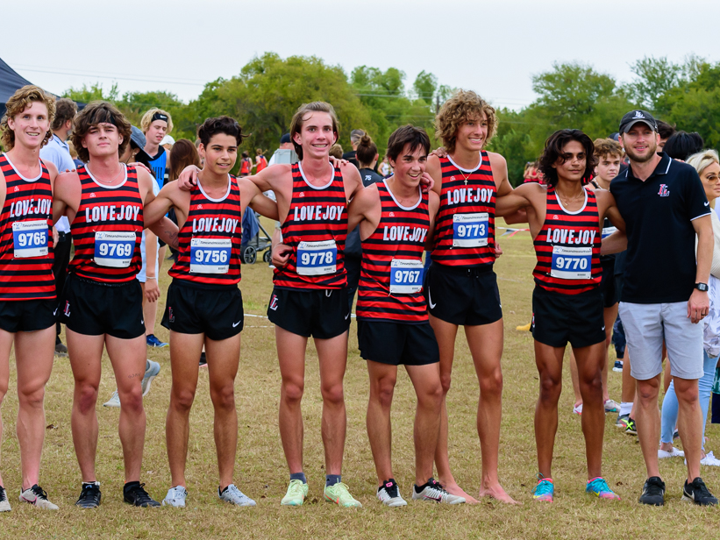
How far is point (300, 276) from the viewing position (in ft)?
13.9

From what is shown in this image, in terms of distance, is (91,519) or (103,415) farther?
(103,415)

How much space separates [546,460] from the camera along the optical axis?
15.0ft

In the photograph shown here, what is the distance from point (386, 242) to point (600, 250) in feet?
4.18

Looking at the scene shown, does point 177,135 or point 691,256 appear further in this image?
point 177,135

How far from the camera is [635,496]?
14.9 ft

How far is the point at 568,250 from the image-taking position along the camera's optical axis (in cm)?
440

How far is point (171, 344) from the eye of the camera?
4.13 metres

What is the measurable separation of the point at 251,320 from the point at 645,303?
6.13 meters

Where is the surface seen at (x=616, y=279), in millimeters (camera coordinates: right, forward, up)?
(1967, 6139, -71)

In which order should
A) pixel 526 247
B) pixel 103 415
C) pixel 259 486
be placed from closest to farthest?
pixel 259 486, pixel 103 415, pixel 526 247

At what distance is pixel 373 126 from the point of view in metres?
57.5

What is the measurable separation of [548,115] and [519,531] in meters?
63.9

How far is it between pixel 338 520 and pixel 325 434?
20.8 inches

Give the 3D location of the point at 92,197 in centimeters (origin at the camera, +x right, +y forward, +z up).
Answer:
(-134, 401, 36)

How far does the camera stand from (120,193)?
4057 mm

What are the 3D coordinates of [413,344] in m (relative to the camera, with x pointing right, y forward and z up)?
(0.28, 4.23, -0.39)

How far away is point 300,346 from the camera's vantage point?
4.26m

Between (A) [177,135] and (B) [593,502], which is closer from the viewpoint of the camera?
(B) [593,502]

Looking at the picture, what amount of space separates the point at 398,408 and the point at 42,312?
128 inches

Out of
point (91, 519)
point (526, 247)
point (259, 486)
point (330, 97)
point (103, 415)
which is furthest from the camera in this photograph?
point (330, 97)

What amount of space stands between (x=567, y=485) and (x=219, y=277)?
2.43 meters

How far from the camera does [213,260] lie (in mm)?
4101
